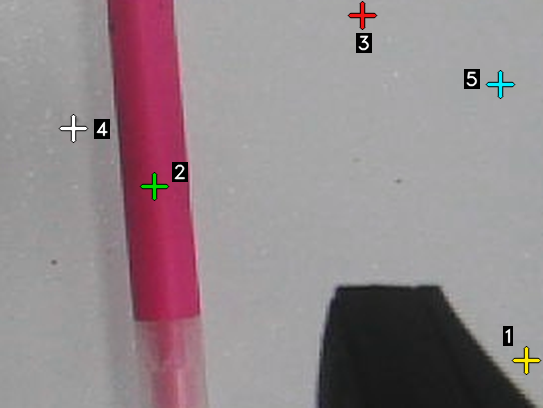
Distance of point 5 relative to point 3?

Close to 38 millimetres.

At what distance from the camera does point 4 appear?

Estimated at 225 millimetres.

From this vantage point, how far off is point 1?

Estimated at 247 millimetres.

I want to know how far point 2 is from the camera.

Estimated at 216 millimetres.

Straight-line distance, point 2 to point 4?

Looks like 26 millimetres.

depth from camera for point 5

Point 5 sits about 248 millimetres away.

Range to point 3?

Looks like 241 millimetres.

